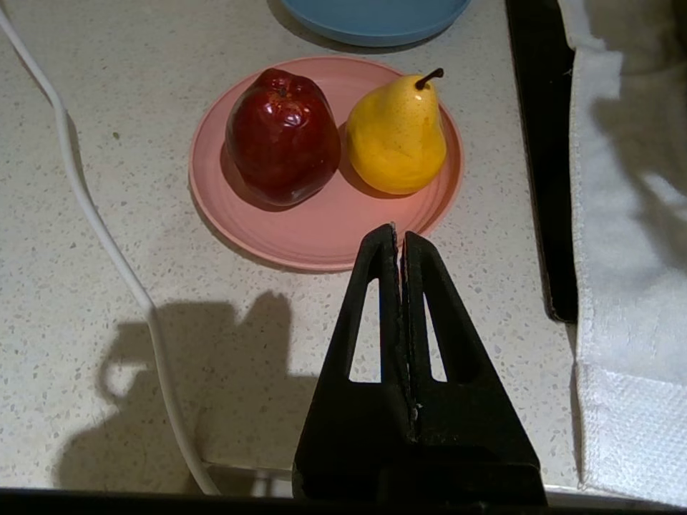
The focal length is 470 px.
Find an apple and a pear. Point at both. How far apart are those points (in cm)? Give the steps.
Apple: pixel (282, 136), depth ≈ 27.4 cm
Pear: pixel (396, 134), depth ≈ 29.2 cm
Offset across the image ≈ 6.9 cm
Depth offset = 29.2 - 27.4 = 1.8 cm
Straight-line distance = √(offset across the image² + depth offset²) = √(6.9² + 1.8²) = 7.1 cm
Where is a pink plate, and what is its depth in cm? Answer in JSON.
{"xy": [318, 236], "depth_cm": 32.5}
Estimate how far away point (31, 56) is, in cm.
40.1
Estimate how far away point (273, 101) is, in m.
0.271
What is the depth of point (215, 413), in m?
0.271
